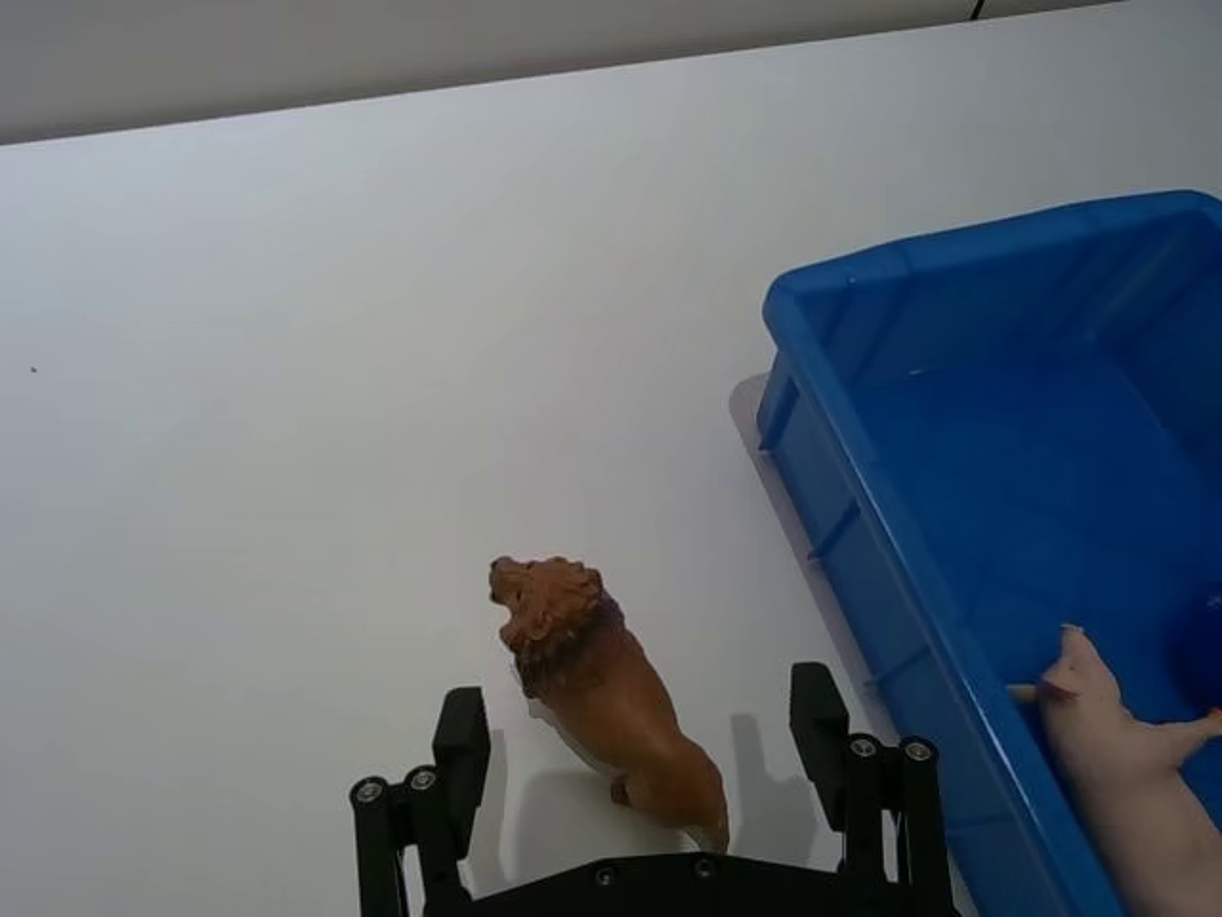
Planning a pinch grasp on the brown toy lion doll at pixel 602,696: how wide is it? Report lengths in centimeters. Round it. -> Approximately 3cm.
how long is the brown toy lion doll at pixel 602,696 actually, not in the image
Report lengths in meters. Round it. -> Roughly 0.08m at its longest.
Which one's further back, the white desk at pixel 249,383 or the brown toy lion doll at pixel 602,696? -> It's the white desk.
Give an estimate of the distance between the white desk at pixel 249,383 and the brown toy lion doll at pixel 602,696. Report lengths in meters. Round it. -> The distance is about 0.20m.
